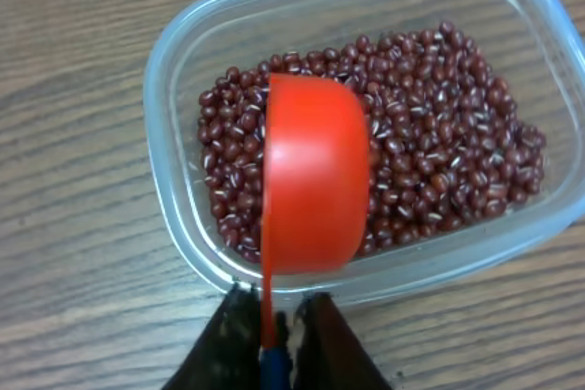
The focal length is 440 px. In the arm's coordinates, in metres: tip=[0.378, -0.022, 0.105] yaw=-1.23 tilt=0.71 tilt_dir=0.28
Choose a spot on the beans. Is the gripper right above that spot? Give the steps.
Beans: pixel (443, 141)
Where the gripper would land: (282, 304)
Gap right in the image ~ 0.066 m
Gap up in the image ~ 0.061 m
Image right, in the arm's axes = (cos(yaw), sin(yaw)) = (cos(-1.23), sin(-1.23)) = (0.334, -0.942)
Image up, in the arm's axes = (-sin(yaw), cos(yaw)) = (0.942, 0.334)
Move = gap right * image right + gap up * image up = 0.066 * (0.334, -0.942) + 0.061 * (0.942, 0.334) = (0.080, -0.042) m
Target = tip + move = (0.378, -0.022) + (0.080, -0.042) = (0.458, -0.064) m
Distance to move = sqrt(0.080**2 + (-0.042)**2) = 0.090 m
Lined up (within 0.02 m)? 0.090 >= 0.02, so no
